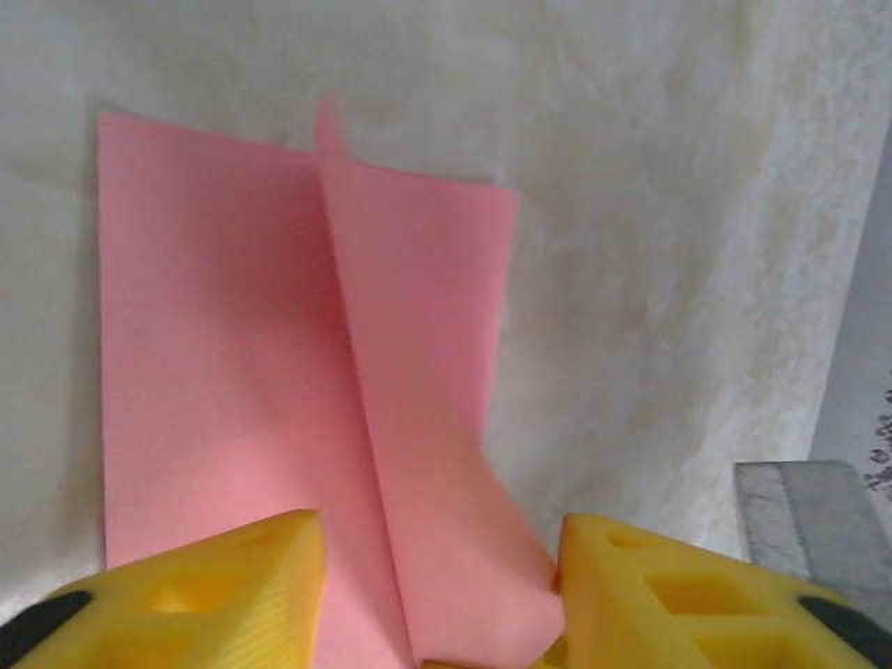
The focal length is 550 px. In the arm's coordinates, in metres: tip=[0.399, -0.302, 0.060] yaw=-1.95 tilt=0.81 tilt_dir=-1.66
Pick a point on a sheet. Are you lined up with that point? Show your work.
Sheet: pixel (237, 349)
Going straight down, the gripper lands at: (307, 460)
Gap right in the picture ≈ -0.013 m
Gap up in the picture ≈ 0.028 m
Picture right, in the arm's axes = (cos(yaw), sin(yaw)) = (cos(-1.95), sin(-1.95)) = (-0.370, -0.929)
Picture up, in the arm's axes = (-sin(yaw), cos(yaw)) = (0.929, -0.370)
Move = gap right × picture right + gap up × picture up = -0.013 × (-0.370, -0.929) + 0.028 × (0.929, -0.370) = (0.031, 0.002) m
New position = tip + move = (0.399, -0.302) + (0.031, 0.002) = (0.430, -0.300) m
Distance to move = √(0.031² + 0.002²) = 0.031 m
Lined up (within 0.02 m)? 0.031 ≥ 0.02, so no
